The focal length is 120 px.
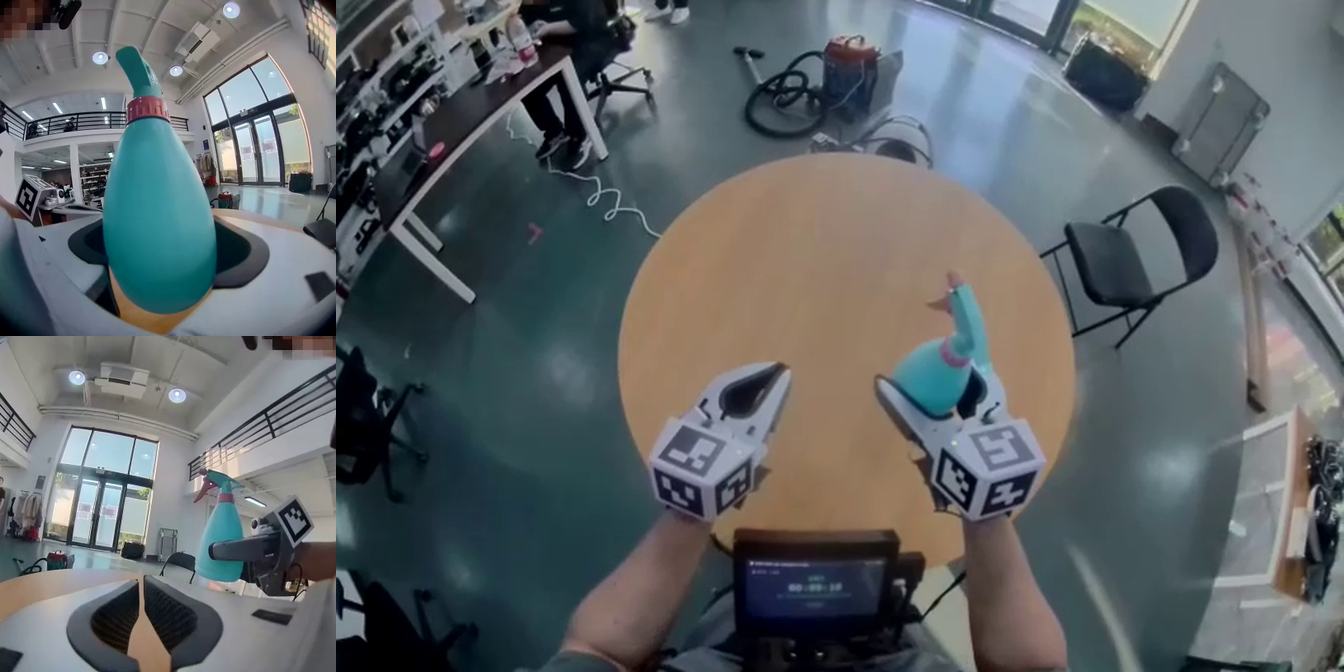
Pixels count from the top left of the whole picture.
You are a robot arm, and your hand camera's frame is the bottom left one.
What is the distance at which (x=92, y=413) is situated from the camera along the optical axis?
315.5 cm

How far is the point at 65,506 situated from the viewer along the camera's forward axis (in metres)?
2.987

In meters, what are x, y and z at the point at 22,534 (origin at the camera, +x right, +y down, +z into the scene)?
(-3.759, 0.713, 1.848)

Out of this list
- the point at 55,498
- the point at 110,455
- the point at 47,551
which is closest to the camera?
the point at 47,551

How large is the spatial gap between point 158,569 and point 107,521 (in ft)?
6.779

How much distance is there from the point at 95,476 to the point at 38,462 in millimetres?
1941

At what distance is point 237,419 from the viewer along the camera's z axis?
9.333 ft

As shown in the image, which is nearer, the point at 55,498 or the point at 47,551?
the point at 47,551

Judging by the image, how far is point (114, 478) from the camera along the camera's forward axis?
3.690 metres

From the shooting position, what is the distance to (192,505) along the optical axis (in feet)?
14.421

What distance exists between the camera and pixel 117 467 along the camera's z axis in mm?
3808

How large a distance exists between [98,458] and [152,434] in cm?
203.1

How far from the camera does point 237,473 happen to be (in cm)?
244.0

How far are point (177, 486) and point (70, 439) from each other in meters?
4.031

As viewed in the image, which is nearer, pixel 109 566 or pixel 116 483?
pixel 109 566

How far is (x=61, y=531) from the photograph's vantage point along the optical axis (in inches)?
111.83

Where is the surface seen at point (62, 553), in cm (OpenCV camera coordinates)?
(-149.1, 70.4, 130.9)

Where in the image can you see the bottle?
(226,530)
